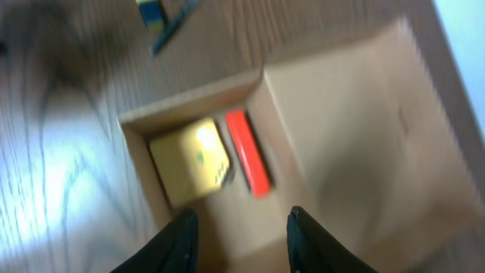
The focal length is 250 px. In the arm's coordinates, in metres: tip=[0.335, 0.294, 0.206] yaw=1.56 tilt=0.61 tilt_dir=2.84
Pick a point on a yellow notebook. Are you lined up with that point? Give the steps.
Yellow notebook: pixel (191, 158)
Where the gripper would land if lowered vertically: (207, 191)
Error right in the picture ≈ -0.019 m
Error up in the picture ≈ 0.038 m
Picture right, in the arm's axes = (cos(yaw), sin(yaw)) = (cos(1.56), sin(1.56)) = (0.011, 1.000)
Picture up, in the arm's axes = (-sin(yaw), cos(yaw)) = (-1.000, 0.011)
Move = error right * picture right + error up * picture up = -0.019 * (0.011, 1.000) + 0.038 * (-1.000, 0.011) = (-0.038, -0.019) m
Goal = tip + move = (0.335, 0.294) + (-0.038, -0.019) = (0.297, 0.275) m
Distance to move = sqrt((-0.038)^2 + (-0.019)^2) = 0.042 m
Lined up (within 0.02 m)? 0.042 >= 0.02, so no
